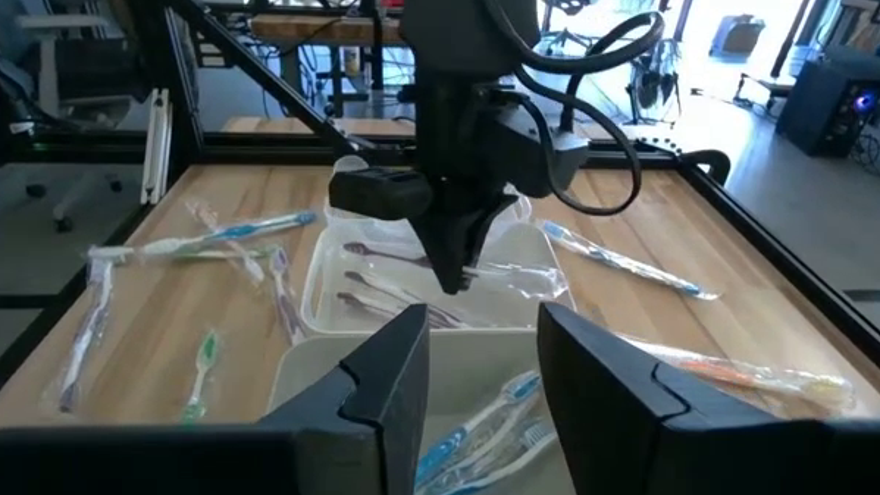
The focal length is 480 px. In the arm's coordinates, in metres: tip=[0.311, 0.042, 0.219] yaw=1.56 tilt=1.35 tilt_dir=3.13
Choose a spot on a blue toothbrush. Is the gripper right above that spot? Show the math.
Blue toothbrush: pixel (473, 426)
Going straight down, the gripper lands: below the picture
Offset right in the picture ≈ 0.005 m
Offset up in the picture ≈ 0.106 m
Picture right, in the arm's axes = (cos(yaw), sin(yaw)) = (cos(1.56), sin(1.56)) = (0.011, 1.000)
Picture up, in the arm's axes = (-sin(yaw), cos(yaw)) = (-1.000, 0.011)
Move = offset right * picture right + offset up * picture up = 0.005 * (0.011, 1.000) + 0.106 * (-1.000, 0.011) = (-0.106, 0.006) m
Target = tip + move = (0.311, 0.042) + (-0.106, 0.006) = (0.205, 0.048) m
Length of the move = sqrt((-0.106)^2 + 0.006^2) = 0.106 m
Lined up (within 0.02 m)? 0.106 >= 0.02, so no
